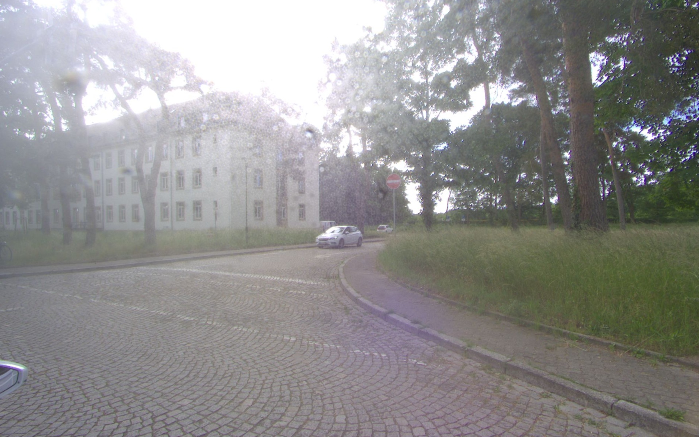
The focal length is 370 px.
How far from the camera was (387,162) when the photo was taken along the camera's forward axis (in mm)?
21203

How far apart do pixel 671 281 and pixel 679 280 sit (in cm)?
9

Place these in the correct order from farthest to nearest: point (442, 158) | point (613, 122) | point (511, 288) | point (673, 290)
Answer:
point (442, 158) → point (613, 122) → point (511, 288) → point (673, 290)

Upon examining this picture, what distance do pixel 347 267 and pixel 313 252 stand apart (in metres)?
7.76

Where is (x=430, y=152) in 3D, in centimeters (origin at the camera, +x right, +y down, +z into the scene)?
(409, -318, 1851)

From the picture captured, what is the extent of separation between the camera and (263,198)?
141 feet

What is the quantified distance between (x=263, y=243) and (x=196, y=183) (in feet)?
72.1

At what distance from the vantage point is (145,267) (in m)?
13.9

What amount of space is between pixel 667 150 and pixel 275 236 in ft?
71.0

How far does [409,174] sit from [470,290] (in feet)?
39.1

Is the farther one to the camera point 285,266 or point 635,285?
point 285,266

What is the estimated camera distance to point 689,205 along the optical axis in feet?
48.2

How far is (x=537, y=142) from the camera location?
140 ft

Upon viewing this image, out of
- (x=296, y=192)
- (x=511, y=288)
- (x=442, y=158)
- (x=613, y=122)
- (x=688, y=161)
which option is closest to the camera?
(x=511, y=288)

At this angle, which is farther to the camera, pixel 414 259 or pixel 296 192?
pixel 296 192

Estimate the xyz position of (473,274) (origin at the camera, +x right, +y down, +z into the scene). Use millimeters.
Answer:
(2421, 1053, 7109)

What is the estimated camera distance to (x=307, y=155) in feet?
168

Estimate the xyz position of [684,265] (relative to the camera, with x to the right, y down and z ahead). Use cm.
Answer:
(449, 60, 486)

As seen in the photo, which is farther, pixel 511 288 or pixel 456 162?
pixel 456 162

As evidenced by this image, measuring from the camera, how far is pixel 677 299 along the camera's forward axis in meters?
4.38

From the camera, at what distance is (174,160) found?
143ft

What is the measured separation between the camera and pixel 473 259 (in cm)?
726

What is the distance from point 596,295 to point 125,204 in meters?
54.6
